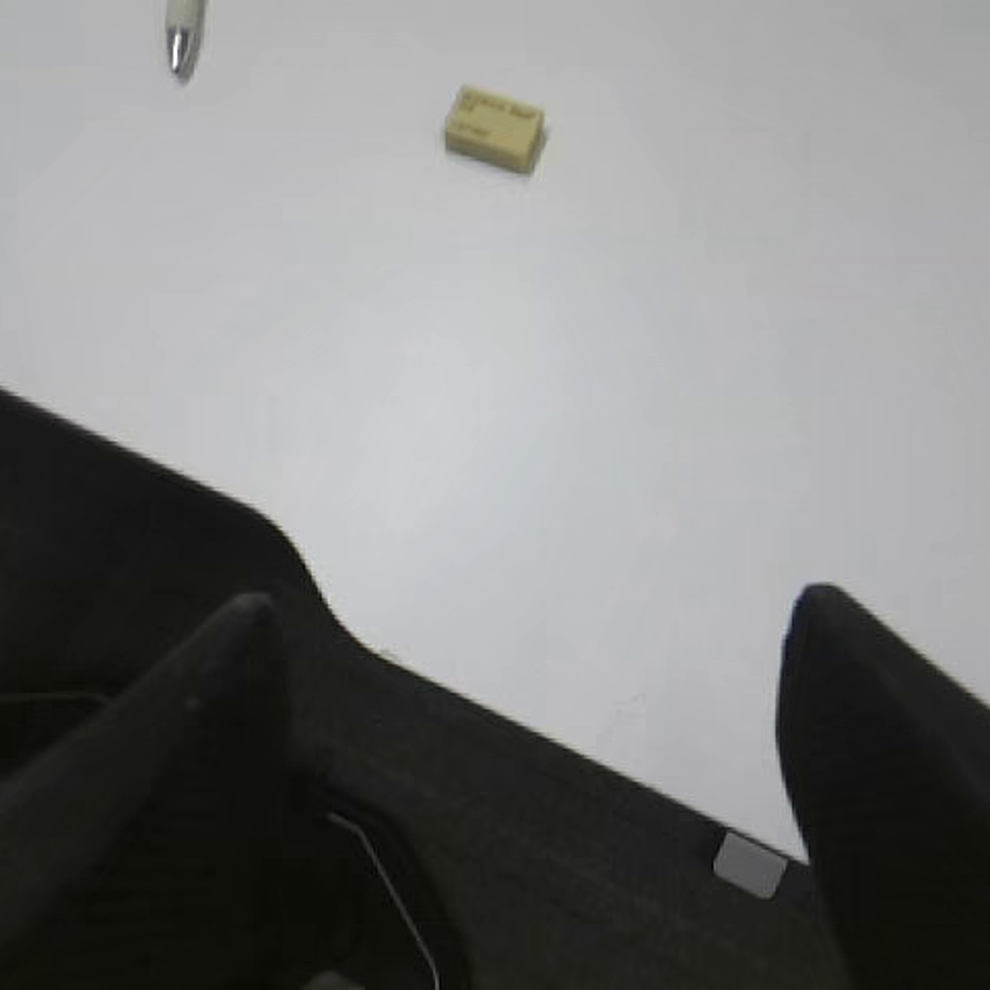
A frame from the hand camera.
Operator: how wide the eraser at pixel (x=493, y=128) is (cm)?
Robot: 3.4 centimeters
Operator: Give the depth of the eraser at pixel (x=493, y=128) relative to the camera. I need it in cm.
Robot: 35.9 centimeters
